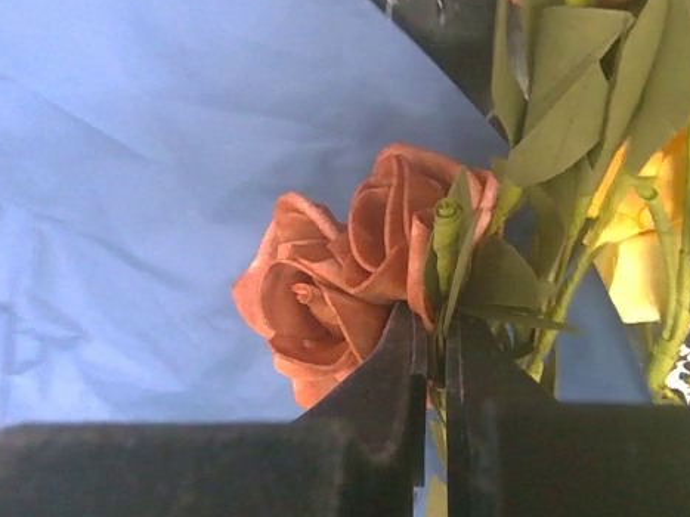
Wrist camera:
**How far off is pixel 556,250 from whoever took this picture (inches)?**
~5.1in.

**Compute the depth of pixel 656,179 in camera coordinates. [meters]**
~0.135m.

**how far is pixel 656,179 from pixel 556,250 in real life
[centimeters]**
~3.1cm.

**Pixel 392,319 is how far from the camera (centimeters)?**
~12.4cm.

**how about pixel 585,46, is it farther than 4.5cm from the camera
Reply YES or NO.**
YES.

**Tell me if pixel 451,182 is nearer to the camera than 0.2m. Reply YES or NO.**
YES.

